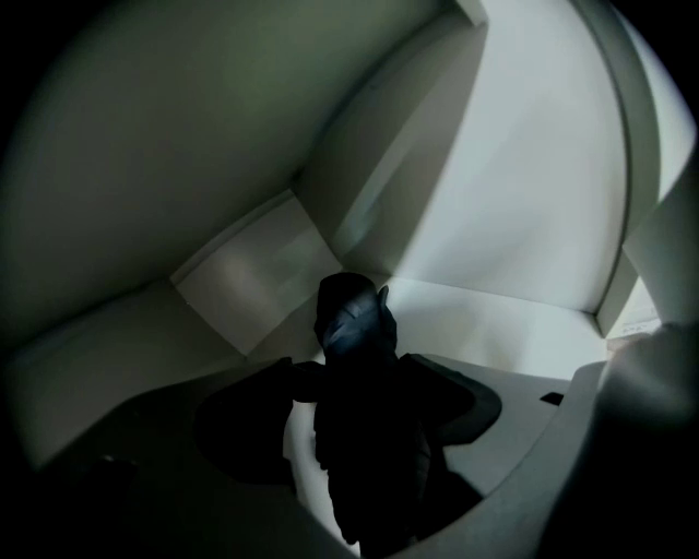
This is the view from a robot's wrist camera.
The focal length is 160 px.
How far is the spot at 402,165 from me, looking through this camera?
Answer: Measured from the camera, the spot at 402,165 is 11.6 centimeters away.
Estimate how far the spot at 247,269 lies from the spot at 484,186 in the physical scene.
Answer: Straight-line distance, the spot at 484,186 to the spot at 247,269: 34.1 centimeters.
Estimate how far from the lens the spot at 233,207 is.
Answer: The spot at 233,207 is at a depth of 19.3 centimeters.
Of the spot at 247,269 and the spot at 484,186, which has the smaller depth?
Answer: Checking the spot at 247,269 against the spot at 484,186, the one with less depth is the spot at 484,186.
